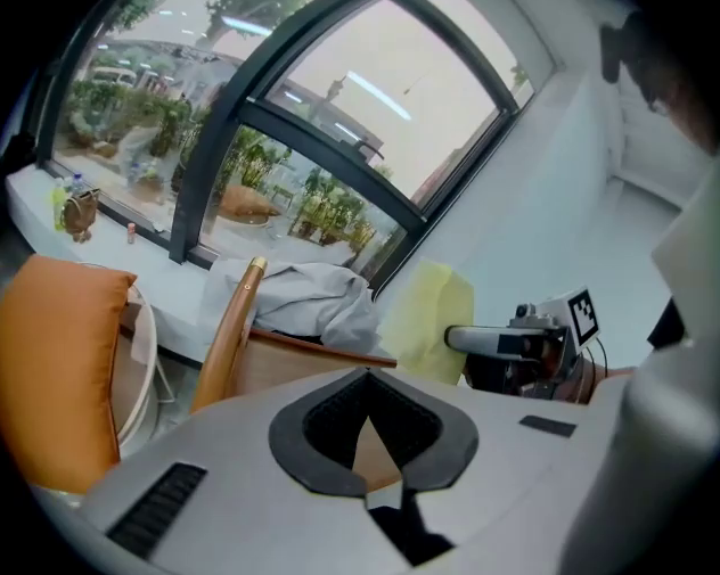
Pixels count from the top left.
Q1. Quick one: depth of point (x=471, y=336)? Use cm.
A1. 15.3 cm

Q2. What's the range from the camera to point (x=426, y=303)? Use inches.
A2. 6.6 in

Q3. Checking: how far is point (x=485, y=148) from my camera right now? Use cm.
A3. 54.1 cm

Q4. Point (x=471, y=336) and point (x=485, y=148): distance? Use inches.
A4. 35.7 in

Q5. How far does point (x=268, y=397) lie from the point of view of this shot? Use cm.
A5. 6.7 cm

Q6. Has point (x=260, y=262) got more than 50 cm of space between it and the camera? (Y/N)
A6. N

